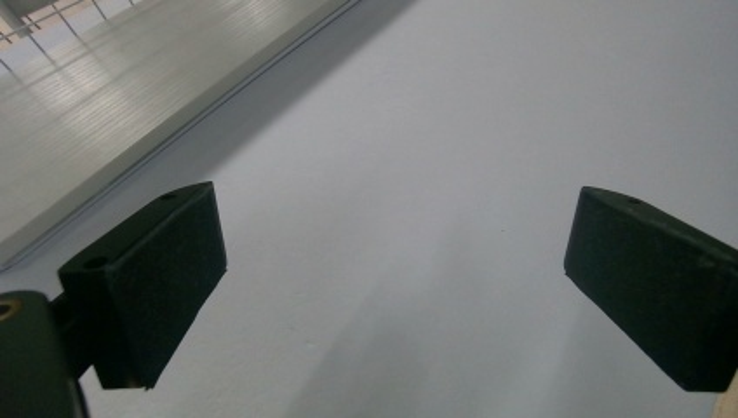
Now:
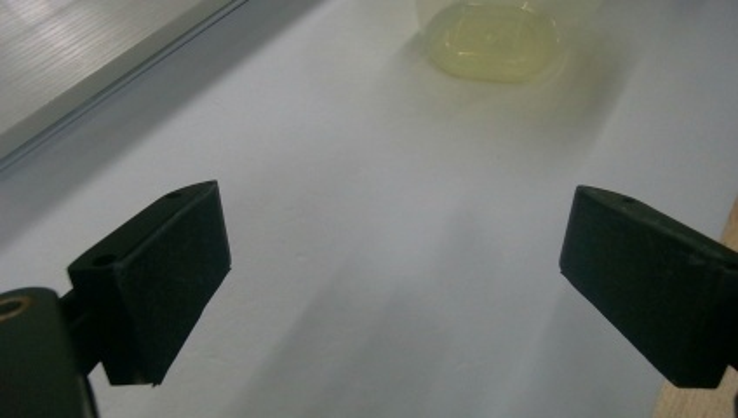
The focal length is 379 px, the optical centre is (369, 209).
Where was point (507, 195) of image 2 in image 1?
[513, 272]
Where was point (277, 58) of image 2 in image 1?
[284, 135]
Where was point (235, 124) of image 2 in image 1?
[244, 204]
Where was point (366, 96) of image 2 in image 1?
[370, 172]
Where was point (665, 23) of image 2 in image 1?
[659, 86]
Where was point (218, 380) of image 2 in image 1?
out of view
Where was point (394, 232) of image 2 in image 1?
[401, 315]
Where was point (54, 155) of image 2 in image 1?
[73, 241]
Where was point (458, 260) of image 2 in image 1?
[467, 344]
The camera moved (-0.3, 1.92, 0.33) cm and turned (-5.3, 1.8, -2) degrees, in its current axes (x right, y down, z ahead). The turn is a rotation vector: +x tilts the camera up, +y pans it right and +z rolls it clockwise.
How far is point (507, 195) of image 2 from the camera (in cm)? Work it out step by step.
Match in image 1: (513, 272)
Lens distortion: small
Without the rotation = (513, 272) rotated by (5.3, -1.8, 2) degrees = (496, 241)
Disparity in y = 241 - 195 = 46 px
Pixels from centre = 241 - 209 = 32 px
Depth = (focal length * move down - pixels from centre * move ahead) / disparity = (379 * 1.92 - 32 * 0.33) / 46 = (727.68 - 10.56) / 46 = 717.12 / 46 = 15.6 cm
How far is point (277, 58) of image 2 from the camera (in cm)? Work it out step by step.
Match in image 1: (284, 135)
Lens distortion: small
Without the rotation = (284, 135) rotated by (5.3, -1.8, 2) degrees = (273, 94)
Disparity in y = 94 - 58 = 36 px
Pixels from centre = 94 - 209 = -115 px
Depth = (focal length * move down - pixels from centre * move ahead) / disparity = (379 * 1.92 - (-115) * 0.33) / 36 = (727.68 - (-37.95)) / 36 = 765.63 / 36 = 21.3 cm
